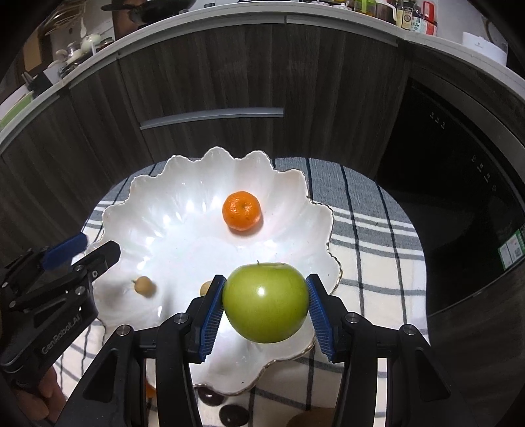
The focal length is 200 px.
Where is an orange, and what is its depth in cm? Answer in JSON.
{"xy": [241, 208], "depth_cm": 23.5}
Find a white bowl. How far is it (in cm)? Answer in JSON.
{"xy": [174, 237], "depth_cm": 25.8}
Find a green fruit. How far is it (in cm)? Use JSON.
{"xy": [265, 297], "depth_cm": 8.8}
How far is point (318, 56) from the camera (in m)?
0.441
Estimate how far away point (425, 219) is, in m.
0.796
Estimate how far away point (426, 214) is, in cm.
81.2
